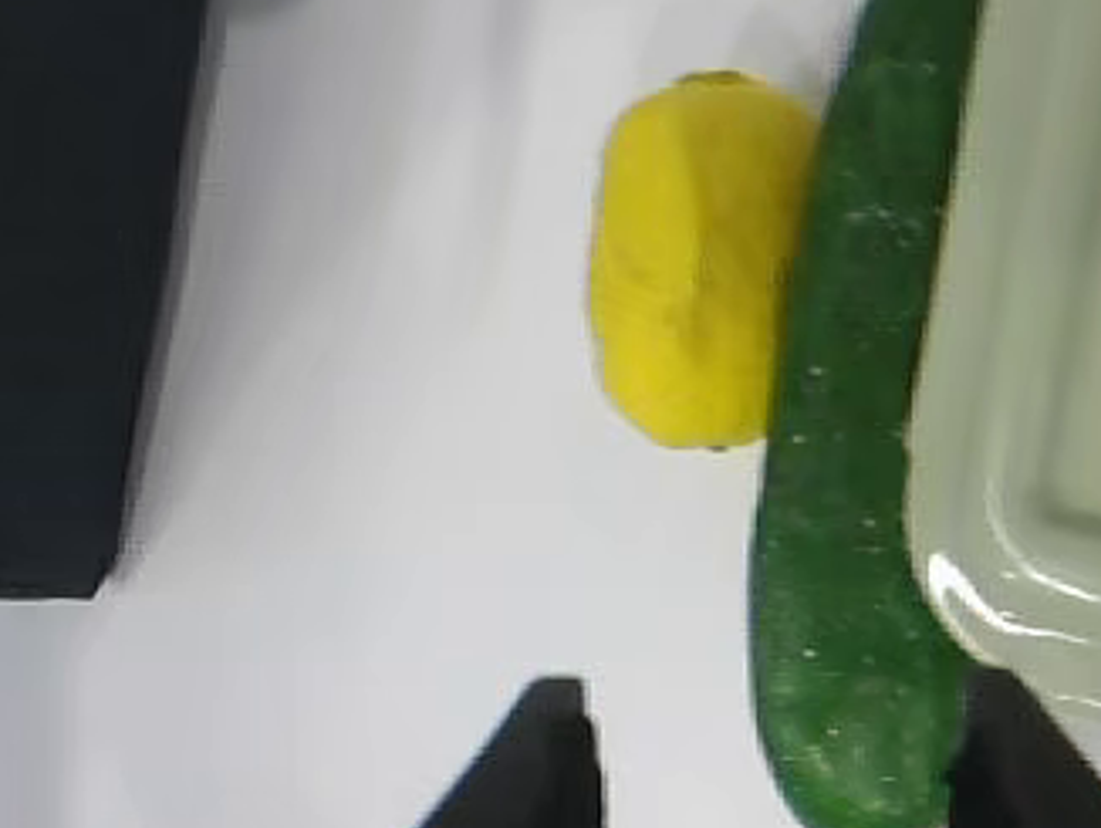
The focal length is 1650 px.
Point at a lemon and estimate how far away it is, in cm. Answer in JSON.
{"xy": [694, 258], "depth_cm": 28.5}
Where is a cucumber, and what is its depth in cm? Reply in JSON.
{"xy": [862, 417], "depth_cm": 27.0}
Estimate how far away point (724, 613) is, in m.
0.334
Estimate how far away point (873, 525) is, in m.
0.271
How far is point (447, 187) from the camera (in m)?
0.389
